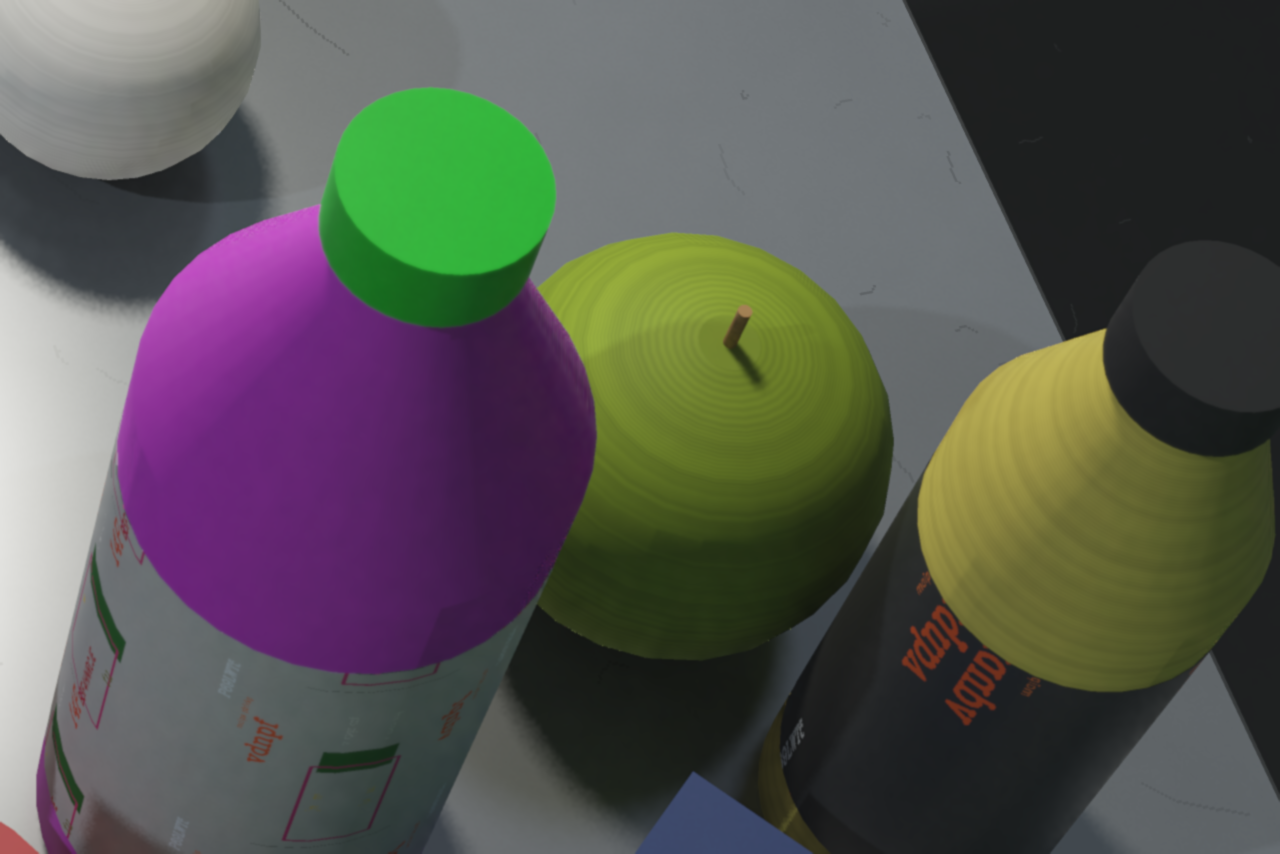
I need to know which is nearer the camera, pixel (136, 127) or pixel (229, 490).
pixel (229, 490)

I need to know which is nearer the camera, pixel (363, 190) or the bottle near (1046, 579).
pixel (363, 190)

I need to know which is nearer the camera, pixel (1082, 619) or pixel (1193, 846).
pixel (1082, 619)

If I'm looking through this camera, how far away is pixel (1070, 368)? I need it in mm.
576

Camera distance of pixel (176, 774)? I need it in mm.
584

